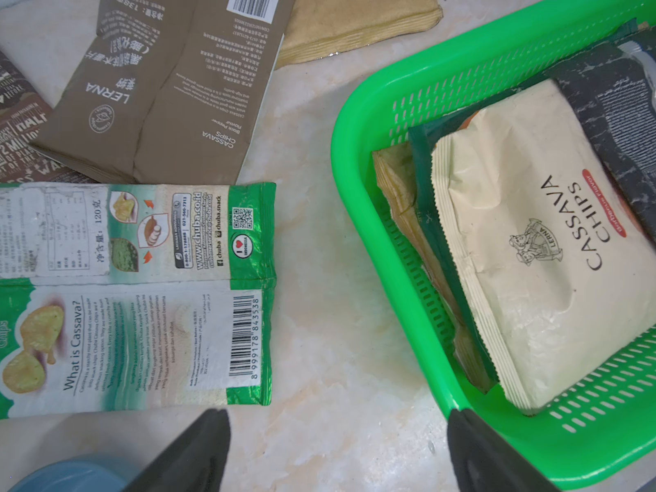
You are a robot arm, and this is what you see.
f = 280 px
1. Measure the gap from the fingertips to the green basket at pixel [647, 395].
20.8 centimetres.
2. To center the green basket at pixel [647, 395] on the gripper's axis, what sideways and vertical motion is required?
19.4 centimetres right / 5.7 centimetres down.
